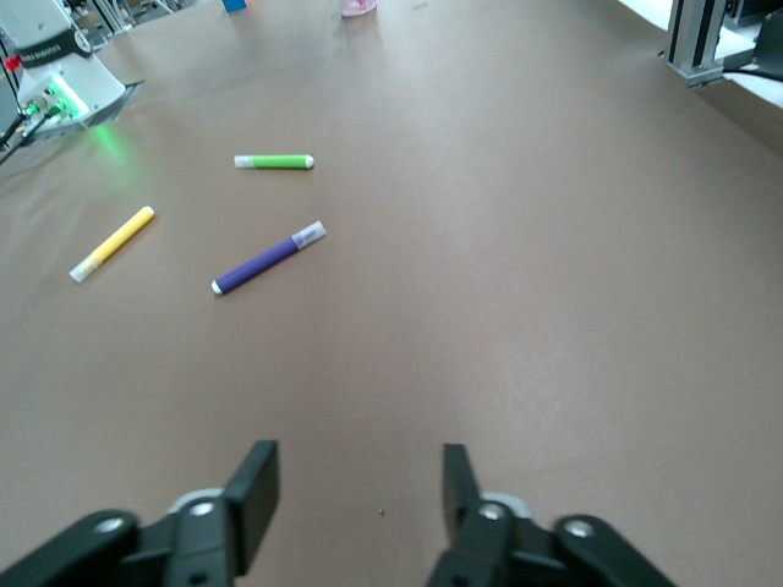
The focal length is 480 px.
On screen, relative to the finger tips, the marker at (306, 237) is higher.
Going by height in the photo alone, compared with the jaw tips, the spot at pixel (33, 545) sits lower.
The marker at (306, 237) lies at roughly 51.0 centimeters from the camera.
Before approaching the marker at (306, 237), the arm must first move 8.0 centimeters left and 8.1 centimeters up.
